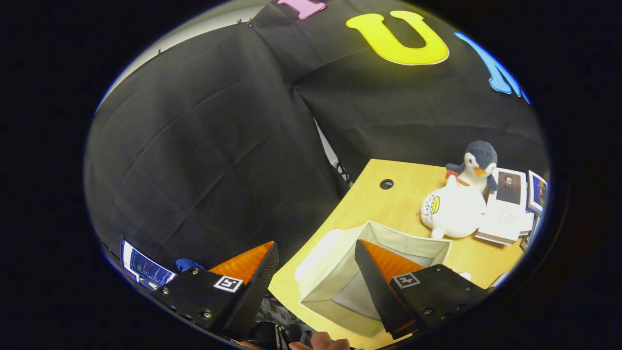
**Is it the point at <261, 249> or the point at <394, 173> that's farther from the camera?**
The point at <394, 173>

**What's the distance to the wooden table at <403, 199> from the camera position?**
515 mm

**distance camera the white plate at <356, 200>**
White plate not visible

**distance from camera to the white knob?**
No white knob in view

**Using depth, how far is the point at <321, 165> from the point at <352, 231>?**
622 mm

